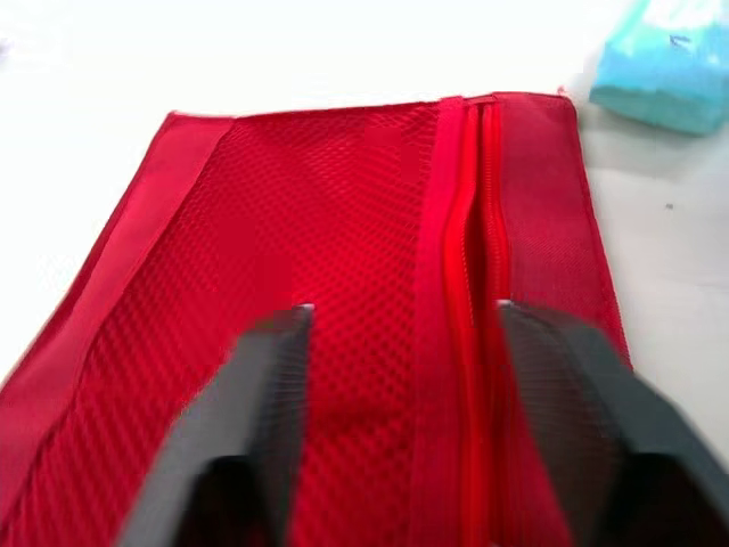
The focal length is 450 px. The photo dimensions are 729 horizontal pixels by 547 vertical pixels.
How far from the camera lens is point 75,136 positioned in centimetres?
24.7

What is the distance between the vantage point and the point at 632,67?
151 millimetres

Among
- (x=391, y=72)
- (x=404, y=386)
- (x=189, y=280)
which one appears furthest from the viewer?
(x=391, y=72)

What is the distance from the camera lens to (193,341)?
0.143 metres

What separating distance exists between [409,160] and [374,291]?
61mm

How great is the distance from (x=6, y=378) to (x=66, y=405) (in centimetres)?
3.1

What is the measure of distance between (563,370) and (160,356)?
11.9 centimetres

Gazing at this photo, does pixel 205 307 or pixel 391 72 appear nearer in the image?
pixel 205 307

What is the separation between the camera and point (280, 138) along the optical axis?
197 mm

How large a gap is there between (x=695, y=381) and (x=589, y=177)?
0.248 feet

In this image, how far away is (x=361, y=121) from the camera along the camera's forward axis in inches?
7.58

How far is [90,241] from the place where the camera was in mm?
182

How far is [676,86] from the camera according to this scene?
0.476 feet

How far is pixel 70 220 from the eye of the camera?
7.66 inches

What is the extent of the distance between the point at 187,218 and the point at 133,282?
0.033 meters

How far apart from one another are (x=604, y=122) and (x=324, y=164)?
10.9 centimetres

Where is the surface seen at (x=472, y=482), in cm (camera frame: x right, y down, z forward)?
(2.4, 4.7, 9.9)

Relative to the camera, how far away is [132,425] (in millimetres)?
126

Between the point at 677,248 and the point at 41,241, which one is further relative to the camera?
the point at 41,241

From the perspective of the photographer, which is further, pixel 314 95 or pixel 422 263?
pixel 314 95

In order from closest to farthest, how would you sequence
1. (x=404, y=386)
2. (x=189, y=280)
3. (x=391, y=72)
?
(x=404, y=386) < (x=189, y=280) < (x=391, y=72)

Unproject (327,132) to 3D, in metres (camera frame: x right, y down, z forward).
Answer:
(-0.017, -0.061, 0.194)

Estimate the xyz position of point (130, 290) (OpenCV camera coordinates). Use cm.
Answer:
(-8.3, 0.6, 15.7)
